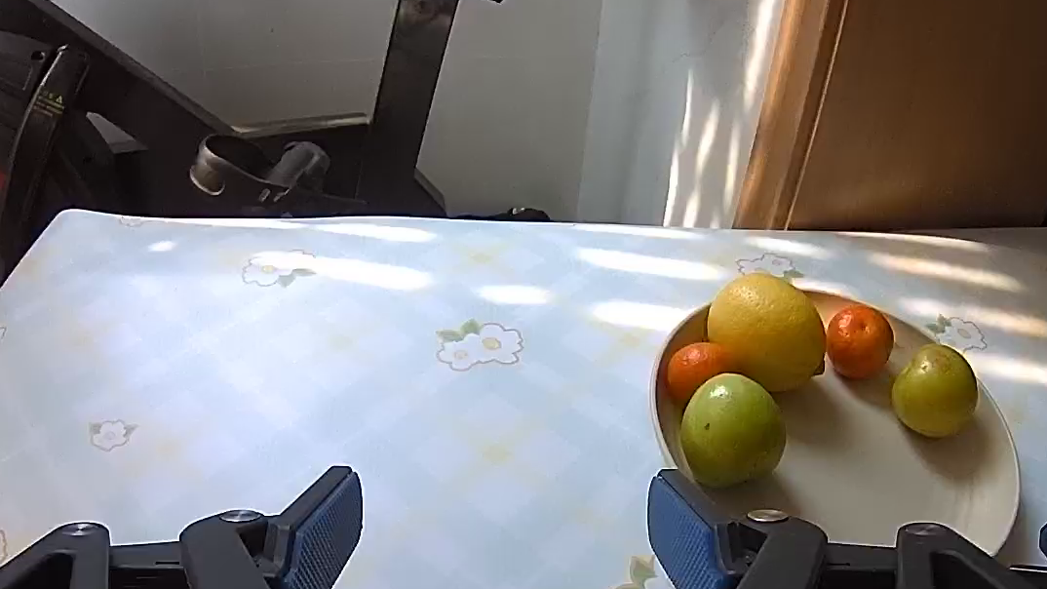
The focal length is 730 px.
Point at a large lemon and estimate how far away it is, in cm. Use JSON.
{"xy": [766, 321], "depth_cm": 32.9}
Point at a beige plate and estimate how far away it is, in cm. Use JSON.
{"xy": [853, 470], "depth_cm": 31.9}
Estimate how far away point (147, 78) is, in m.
0.698
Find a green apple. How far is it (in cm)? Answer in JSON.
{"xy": [734, 431], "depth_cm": 28.7}
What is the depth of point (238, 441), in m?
0.319
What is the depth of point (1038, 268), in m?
0.477
